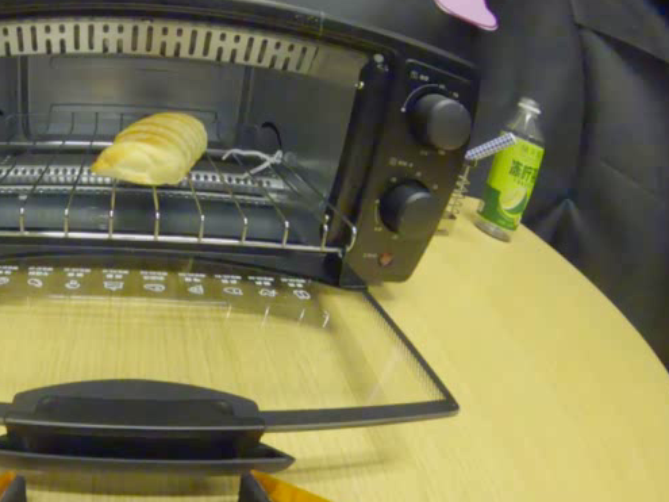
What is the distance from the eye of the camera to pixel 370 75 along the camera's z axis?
0.744 feet

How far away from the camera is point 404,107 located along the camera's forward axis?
0.239 meters

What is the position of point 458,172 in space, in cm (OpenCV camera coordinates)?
(8.5, -5.8, 27.7)

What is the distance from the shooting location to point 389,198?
26.2 cm

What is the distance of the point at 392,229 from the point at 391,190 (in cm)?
2.7

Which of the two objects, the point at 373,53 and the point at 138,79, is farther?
the point at 138,79

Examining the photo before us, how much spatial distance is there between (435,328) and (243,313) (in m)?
0.142

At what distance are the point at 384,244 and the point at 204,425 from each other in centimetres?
19.2

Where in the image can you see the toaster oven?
(170,137)

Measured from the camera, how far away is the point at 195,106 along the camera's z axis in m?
0.389

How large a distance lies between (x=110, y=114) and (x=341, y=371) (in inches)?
12.45

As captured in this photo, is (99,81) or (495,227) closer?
(99,81)

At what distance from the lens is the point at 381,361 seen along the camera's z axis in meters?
0.249

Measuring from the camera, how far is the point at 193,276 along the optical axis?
266 mm

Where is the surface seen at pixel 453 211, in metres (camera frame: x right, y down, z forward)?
(0.139, -0.053, 0.494)

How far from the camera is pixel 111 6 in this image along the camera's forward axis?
0.158 m

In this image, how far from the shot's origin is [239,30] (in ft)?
0.640
